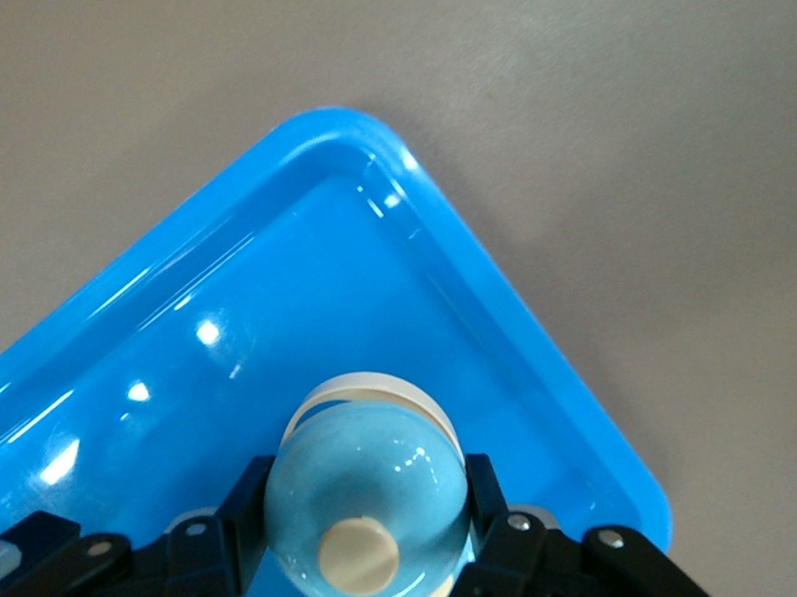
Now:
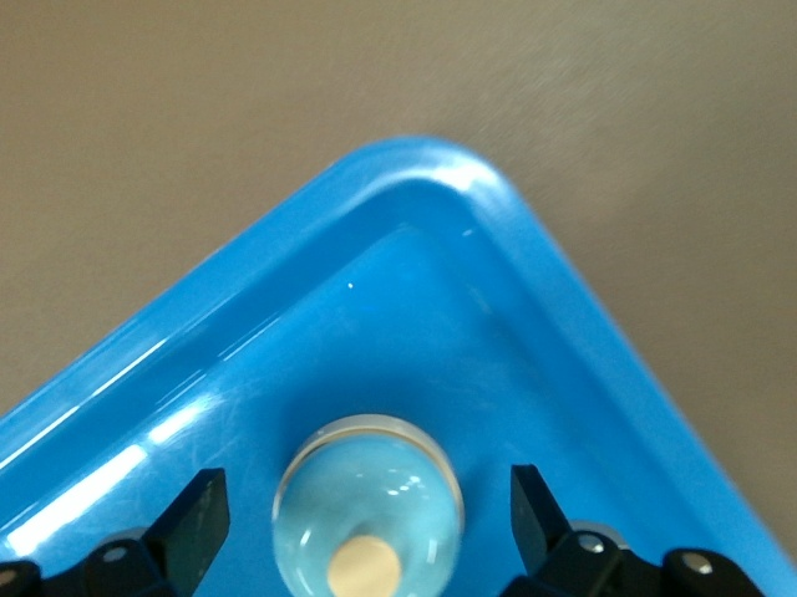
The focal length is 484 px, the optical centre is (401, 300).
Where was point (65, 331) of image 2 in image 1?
[86, 257]
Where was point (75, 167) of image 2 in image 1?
[84, 131]
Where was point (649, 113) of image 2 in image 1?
[528, 81]
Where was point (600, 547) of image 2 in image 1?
on the gripper
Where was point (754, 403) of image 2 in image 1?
[607, 308]
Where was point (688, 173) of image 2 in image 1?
[558, 129]
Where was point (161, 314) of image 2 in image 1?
[154, 240]
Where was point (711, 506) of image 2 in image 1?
[551, 375]
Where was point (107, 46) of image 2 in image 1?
[101, 34]
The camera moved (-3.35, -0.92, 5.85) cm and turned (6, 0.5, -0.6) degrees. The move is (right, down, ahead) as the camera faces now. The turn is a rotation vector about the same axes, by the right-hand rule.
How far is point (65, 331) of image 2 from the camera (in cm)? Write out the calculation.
Same point in image 1: (86, 257)
Lens distortion: small
With the camera's turn undone = (86, 257) rotated by (-6, -0.5, 0.6) degrees = (81, 304)
Shift in y = 304 − 331 = -27 px
Pixels from centre = 304 − 300 = 4 px
Depth = (focal length × move down − pixels from centre × move ahead) ÷ shift = (484 × (-0.92) − 4 × 5.85) ÷ (-27) = (-445.28 − 23.4) ÷ (-27) = -468.68 ÷ (-27) = 17.4 cm
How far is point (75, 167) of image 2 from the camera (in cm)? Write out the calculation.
Same point in image 1: (84, 131)
Lens distortion: small
With the camera's turn undone = (84, 131) rotated by (-6, -0.5, 0.6) degrees = (89, 182)
Shift in y = 182 − 167 = 15 px
Pixels from centre = 182 − 300 = -118 px
Depth = (focal length × move down − pixels from centre × move ahead) ÷ shift = (484 × (-0.92) − (-118) × 5.85) ÷ 15 = (-445.28 − (-690.3)) ÷ 15 = 245.02 ÷ 15 = 16.3 cm
